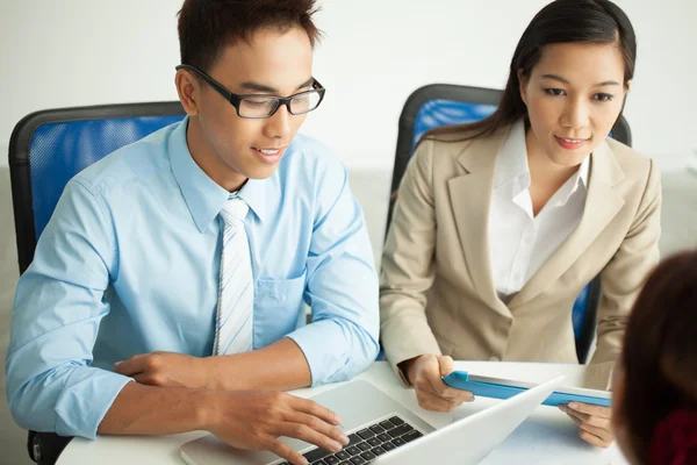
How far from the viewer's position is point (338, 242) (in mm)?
1555

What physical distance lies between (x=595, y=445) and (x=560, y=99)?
72cm

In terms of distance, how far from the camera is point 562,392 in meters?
1.20

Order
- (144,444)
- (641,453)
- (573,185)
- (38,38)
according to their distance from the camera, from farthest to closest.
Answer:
1. (38,38)
2. (573,185)
3. (144,444)
4. (641,453)

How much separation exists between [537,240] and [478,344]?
0.29 m

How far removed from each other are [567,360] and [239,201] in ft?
3.07

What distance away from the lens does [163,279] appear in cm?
140

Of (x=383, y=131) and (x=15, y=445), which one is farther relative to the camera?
(x=383, y=131)

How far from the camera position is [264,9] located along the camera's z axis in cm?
131

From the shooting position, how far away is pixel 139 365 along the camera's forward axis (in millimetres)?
1220

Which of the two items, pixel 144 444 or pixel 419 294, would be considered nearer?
pixel 144 444

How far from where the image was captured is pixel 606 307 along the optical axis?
1735 millimetres

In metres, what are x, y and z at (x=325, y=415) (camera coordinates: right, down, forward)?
(-0.03, 0.28, 1.13)

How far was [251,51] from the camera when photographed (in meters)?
1.30

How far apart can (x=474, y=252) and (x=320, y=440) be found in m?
0.73

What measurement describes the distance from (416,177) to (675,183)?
2.97m

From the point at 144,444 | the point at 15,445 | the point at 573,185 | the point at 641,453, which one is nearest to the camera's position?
the point at 641,453

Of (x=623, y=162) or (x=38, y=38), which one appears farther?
(x=38, y=38)

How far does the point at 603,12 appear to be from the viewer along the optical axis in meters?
1.56

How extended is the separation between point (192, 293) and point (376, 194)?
2.59m

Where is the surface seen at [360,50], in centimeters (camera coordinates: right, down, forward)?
(6, -88, 362)

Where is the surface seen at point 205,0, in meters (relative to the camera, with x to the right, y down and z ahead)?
(-0.26, -0.42, 1.36)

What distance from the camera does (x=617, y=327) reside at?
1.67m
